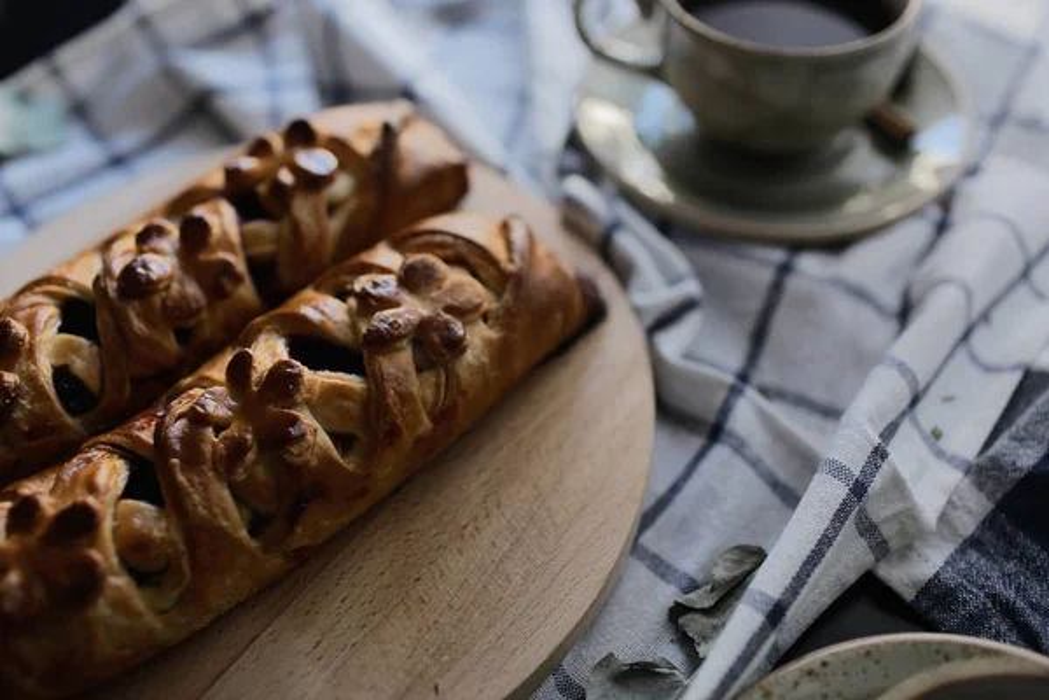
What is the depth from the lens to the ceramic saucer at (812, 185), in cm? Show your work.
Edges: (579, 141), (973, 118)
True size parallel to the image plane ≈ 14.6 cm
Size in the image = √((973 - 579)² + (141 - 118)²) = 395 px
Focal length ≈ 2010 px
Depth = focal length × true size / size in the image = 2010 × 14.6 / 395 = 74.3 cm
